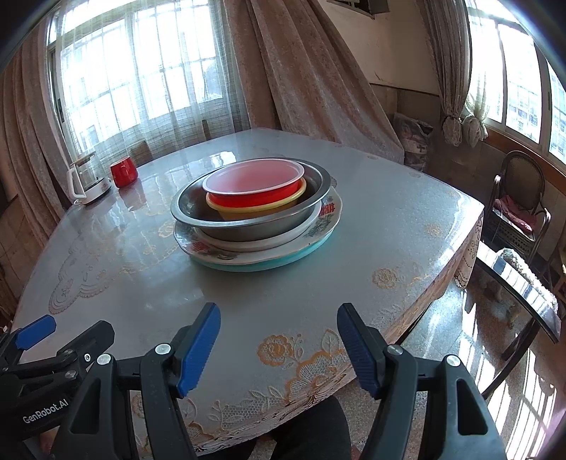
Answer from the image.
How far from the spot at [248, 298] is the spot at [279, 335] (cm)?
5.1
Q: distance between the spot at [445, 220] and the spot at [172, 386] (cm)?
37.5
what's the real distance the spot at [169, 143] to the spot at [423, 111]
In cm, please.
220.2
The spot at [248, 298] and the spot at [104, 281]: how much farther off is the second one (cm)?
3.6
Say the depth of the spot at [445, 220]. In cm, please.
26.6
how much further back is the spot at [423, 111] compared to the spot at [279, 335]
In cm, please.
128.5
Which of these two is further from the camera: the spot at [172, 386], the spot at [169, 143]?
spot at [169, 143]
